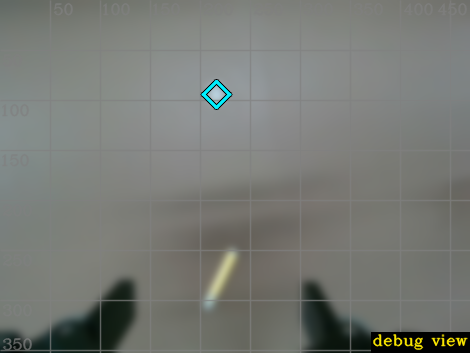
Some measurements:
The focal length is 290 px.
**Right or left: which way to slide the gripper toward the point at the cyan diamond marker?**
left

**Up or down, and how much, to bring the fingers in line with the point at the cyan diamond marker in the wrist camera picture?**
up by 18.3 centimeters

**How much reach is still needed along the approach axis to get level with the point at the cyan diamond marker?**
36.0 centimeters

